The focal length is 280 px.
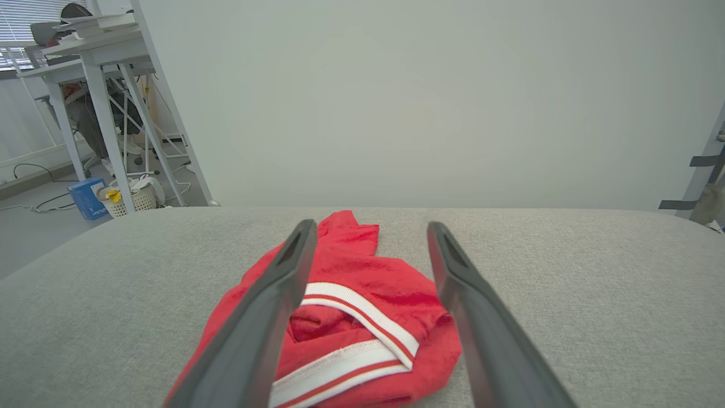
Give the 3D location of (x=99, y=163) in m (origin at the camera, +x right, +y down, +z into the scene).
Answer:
(-1.977, -0.294, 2.056)

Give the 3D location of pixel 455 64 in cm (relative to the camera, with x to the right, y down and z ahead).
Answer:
(16.7, -24.2, 48.9)

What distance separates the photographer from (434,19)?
0.47 meters

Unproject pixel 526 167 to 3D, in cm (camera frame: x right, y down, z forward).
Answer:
(32.3, -6.8, 54.0)

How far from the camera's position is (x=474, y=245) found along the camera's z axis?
0.33m

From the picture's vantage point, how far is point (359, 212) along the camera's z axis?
43.2cm

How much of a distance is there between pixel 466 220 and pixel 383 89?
1.012 ft

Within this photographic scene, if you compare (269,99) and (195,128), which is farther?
(195,128)

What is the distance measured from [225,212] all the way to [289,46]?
0.35m

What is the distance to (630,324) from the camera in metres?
0.22

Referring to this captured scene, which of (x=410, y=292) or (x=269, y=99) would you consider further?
(x=269, y=99)

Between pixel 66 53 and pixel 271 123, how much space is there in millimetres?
819

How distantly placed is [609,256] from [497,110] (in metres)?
0.31

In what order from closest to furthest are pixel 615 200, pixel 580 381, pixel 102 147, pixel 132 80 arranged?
pixel 580 381 → pixel 615 200 → pixel 132 80 → pixel 102 147

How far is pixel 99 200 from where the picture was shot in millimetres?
1221

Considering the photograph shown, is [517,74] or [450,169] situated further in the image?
[450,169]

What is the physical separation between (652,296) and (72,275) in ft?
2.16

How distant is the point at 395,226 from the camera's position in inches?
15.02

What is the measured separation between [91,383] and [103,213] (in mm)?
1575

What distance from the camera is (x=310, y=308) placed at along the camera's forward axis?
17.8 centimetres

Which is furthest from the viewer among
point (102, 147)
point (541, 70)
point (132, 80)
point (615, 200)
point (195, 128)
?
point (102, 147)

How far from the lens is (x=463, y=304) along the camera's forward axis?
0.249ft

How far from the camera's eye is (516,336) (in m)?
0.06
